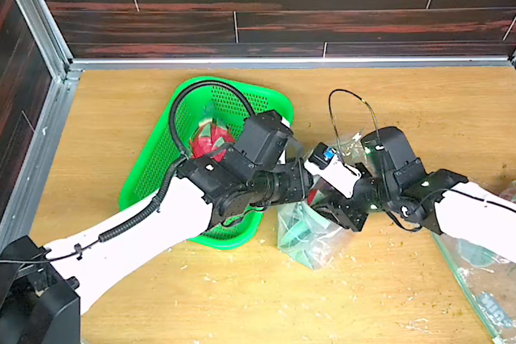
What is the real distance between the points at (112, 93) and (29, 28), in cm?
23.8
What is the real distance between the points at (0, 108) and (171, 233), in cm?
66.7
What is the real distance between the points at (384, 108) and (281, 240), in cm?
45.8
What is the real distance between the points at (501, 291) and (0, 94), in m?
1.046
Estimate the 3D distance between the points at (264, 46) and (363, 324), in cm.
69.2
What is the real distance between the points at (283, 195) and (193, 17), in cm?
57.7
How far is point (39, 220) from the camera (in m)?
0.971
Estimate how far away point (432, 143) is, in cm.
107.2
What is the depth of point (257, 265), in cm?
90.5
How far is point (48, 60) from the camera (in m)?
1.215
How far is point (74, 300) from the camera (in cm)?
42.1
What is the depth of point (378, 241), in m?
0.933
